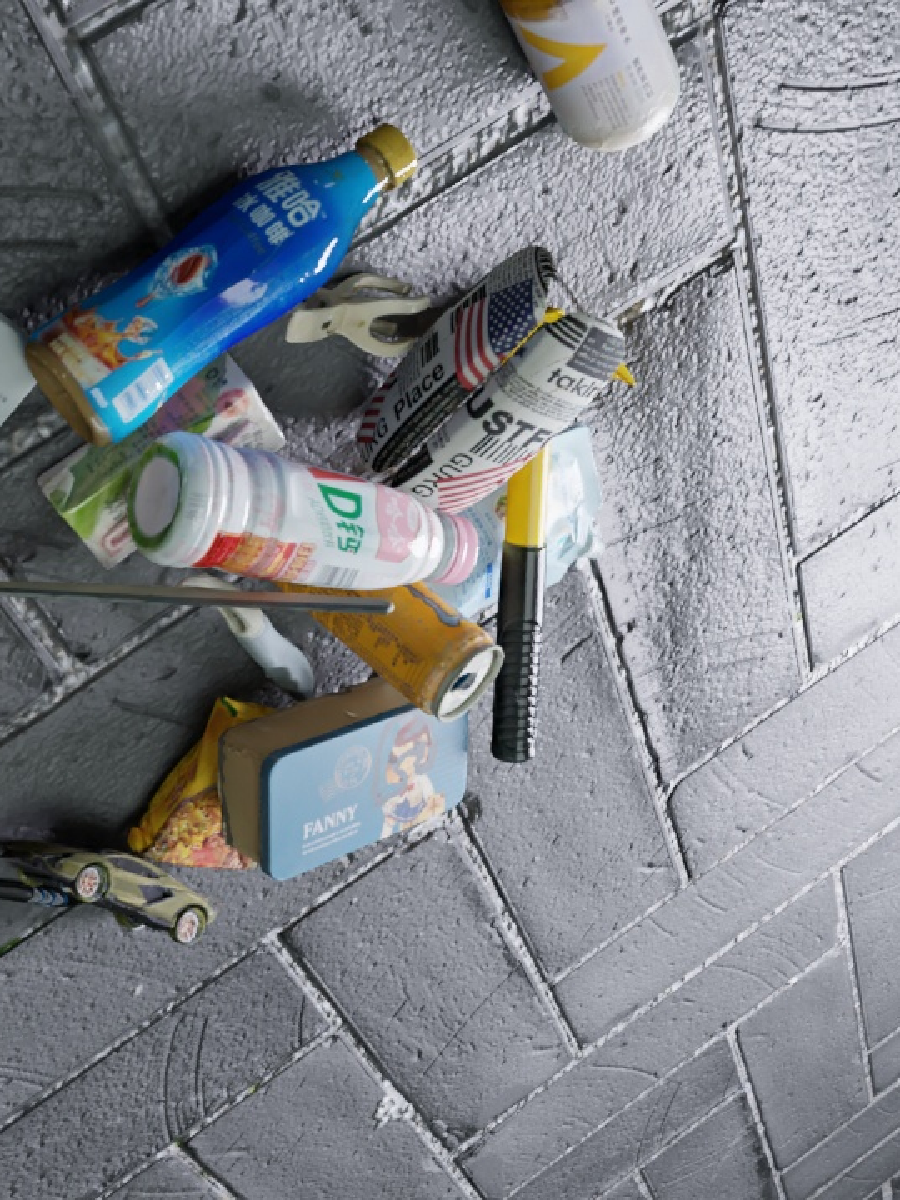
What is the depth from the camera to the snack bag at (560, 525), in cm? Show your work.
Edge pixels: (436, 593), (597, 461)
Actual span parallel to the image plane ≈ 13.5 cm
Span in the image = √((597 − 436)² + (593 − 461)²) = 208 px
Focal length ≈ 1530 px
Distance from the camera = focal length × actual span ÷ span in the image = 1530 × 13.5 ÷ 208 = 99.3 cm
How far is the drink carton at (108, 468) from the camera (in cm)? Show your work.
Edge pixels: (70, 527), (259, 393)
Actual span parallel to the image plane ≈ 12.3 cm
Span in the image = √((259 − 70)² + (527 − 393)²) = 232 px
Distance from the camera = focal length × actual span ÷ span in the image = 1530 × 12.3 ÷ 232 = 81.1 cm
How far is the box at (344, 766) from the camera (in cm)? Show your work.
Edge pixels: (224, 815), (469, 727)
Actual span parallel to the image plane ≈ 16.4 cm
Span in the image = √((469 − 224)² + (815 − 727)²) = 260 px
Distance from the camera = focal length × actual span ÷ span in the image = 1530 × 16.4 ÷ 260 = 96.5 cm
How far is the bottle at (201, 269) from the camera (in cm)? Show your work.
Edge pixels: (52, 405), (411, 143)
Actual span parallel to the image plane ≈ 21.8 cm
Span in the image = √((411 − 52)² + (405 − 143)²) = 444 px
Distance from the camera = focal length × actual span ÷ span in the image = 1530 × 21.8 ÷ 444 = 75.1 cm
